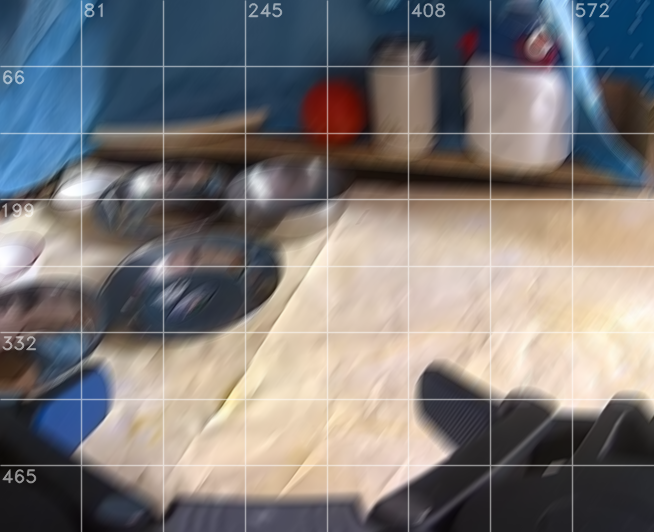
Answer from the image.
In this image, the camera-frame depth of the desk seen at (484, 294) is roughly 38 cm.
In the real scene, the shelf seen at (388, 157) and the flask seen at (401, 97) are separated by 7 cm, point to point.
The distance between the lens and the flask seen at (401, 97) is 43 cm.
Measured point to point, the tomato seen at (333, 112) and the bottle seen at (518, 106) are 19 cm apart.
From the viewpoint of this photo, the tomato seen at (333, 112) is 48 cm away.
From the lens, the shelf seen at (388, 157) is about 47 cm away.
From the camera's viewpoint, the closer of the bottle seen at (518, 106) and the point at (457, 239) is the bottle seen at (518, 106).
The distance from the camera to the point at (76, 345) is 34 cm.
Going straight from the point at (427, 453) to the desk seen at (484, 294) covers 16 cm.
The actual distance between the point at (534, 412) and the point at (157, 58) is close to 60 cm.
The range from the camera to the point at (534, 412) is 9 cm.
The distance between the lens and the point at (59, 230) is 52 cm.
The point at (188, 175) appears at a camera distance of 54 cm.
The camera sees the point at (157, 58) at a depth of 54 cm.
